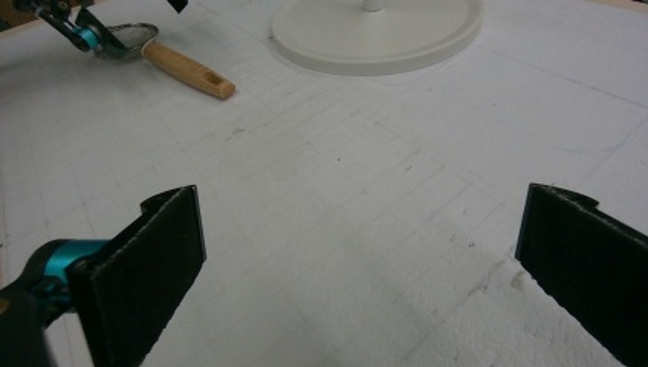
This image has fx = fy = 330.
the surface at 289,302 distance from viewpoint:
158 mm
the surface at 529,297 distance from viewpoint:
146 mm
the surface at 398,29 distance from viewpoint:
301 mm
the surface at 529,55 distance from viewpoint:
268 mm
the surface at 424,311 distance from viewpoint:
148 mm
